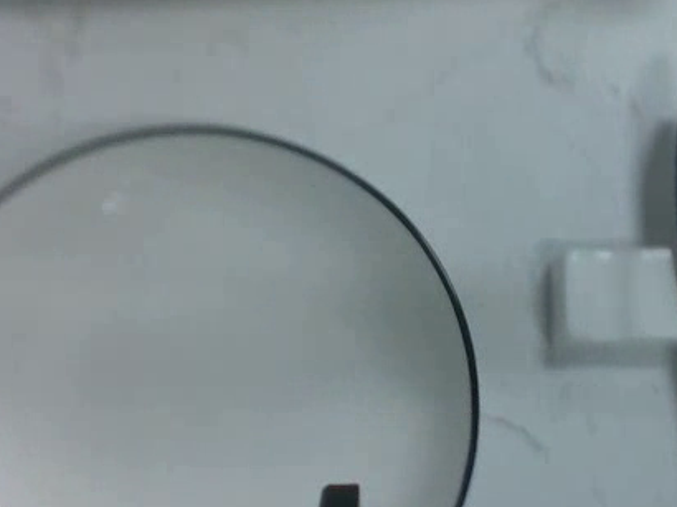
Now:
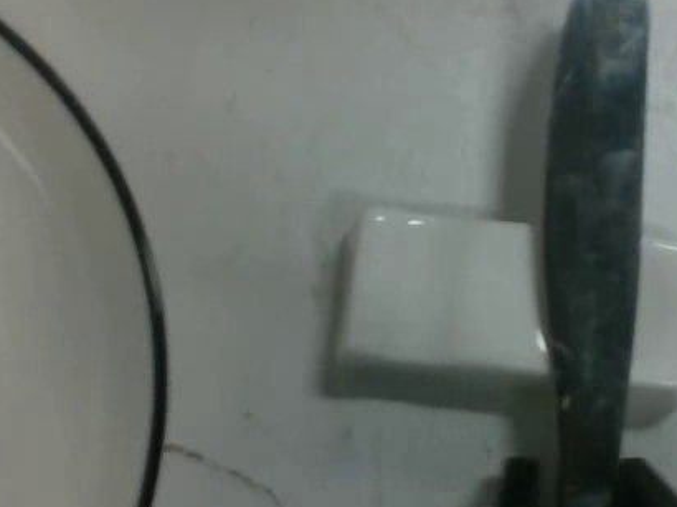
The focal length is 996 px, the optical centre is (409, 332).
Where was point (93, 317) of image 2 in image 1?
[406, 335]
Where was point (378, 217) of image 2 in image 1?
[574, 255]
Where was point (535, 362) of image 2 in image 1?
out of view
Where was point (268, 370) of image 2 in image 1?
[512, 356]
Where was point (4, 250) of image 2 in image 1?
[348, 300]
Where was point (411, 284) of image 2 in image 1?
[600, 293]
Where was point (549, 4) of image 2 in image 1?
[659, 105]
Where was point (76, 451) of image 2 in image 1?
[408, 416]
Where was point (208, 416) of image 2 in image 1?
[480, 388]
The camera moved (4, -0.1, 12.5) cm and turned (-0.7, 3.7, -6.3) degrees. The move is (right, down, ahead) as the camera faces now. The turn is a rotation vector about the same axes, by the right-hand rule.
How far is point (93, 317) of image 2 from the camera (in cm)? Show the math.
Match in image 1: (406, 335)
Lens distortion: small
Corrected for the turn = (406, 335) rotated by (0.7, -3.7, 6.3) degrees = (342, 319)
Disparity in x = 342 - 93 = 249 px
Pixels from centre = 342 - 409 = -67 px
Depth = (focal length * move right - pixels from centre * move ahead) / disparity = (996 * 4 - (-67) * 12.5) / 249 = (3984 - (-837.5)) / 249 = 4821.5 / 249 = 19.4 cm
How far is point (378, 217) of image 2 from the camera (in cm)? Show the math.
Match in image 1: (574, 255)
Lens distortion: small
Corrected for the turn = (574, 255) rotated by (0.7, -3.7, 6.3) degrees = (517, 258)
Disparity in x = 517 - 378 = 139 px
Pixels from centre = 517 - 409 = 108 px
Depth = (focal length * move right - pixels from centre * move ahead) / disparity = (996 * 4 - 108 * 12.5) / 139 = (3984 - 1350) / 139 = 2634 / 139 = 18.9 cm
